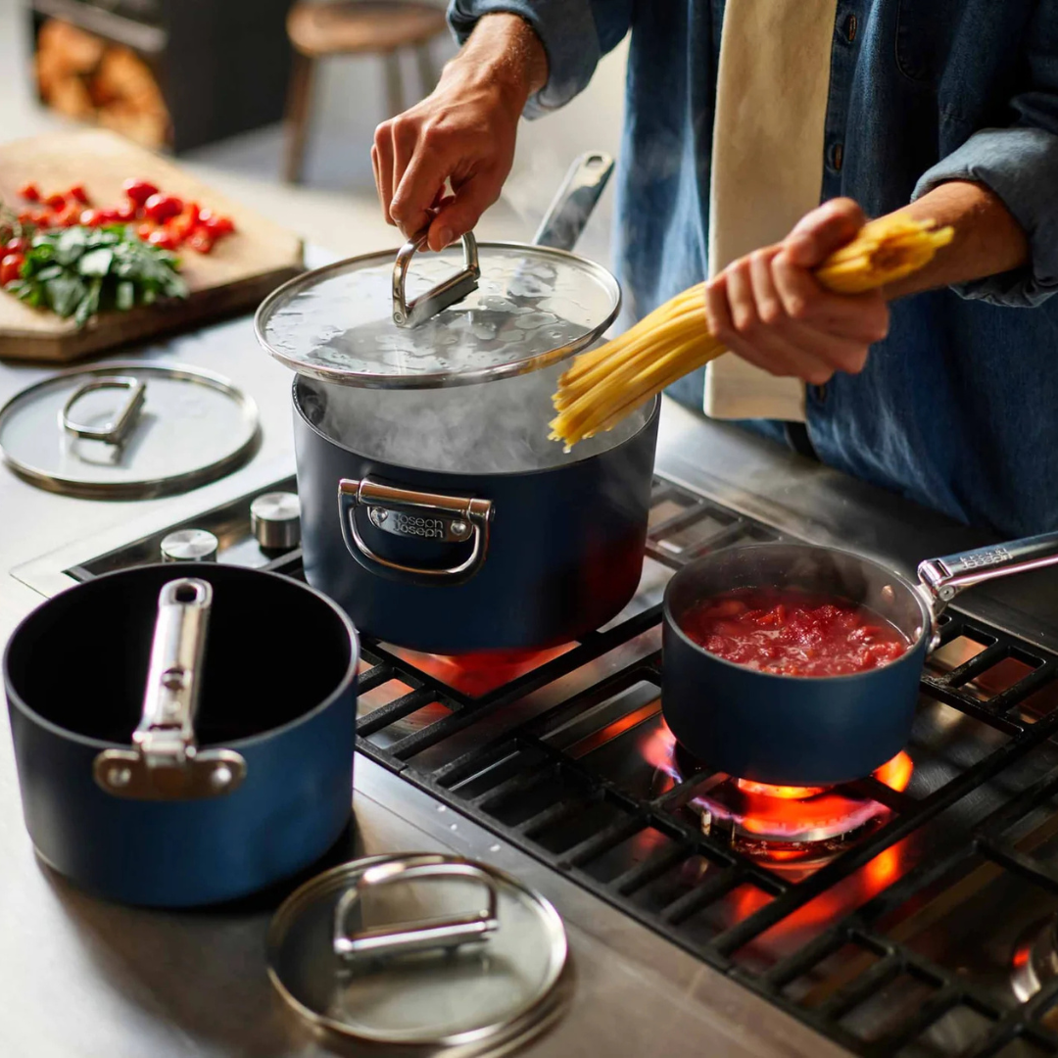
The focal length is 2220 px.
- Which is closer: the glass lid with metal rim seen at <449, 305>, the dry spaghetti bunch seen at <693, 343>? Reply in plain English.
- Of the glass lid with metal rim seen at <449, 305> and the dry spaghetti bunch seen at <693, 343>, the shallower in depth is the dry spaghetti bunch.
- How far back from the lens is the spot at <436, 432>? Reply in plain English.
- Relative to the camera, the spot at <436, 432> sits at a depth of 1.50 meters.
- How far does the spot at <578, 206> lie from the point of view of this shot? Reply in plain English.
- The distance between the lens and the spot at <578, 206> is 1.60 meters.
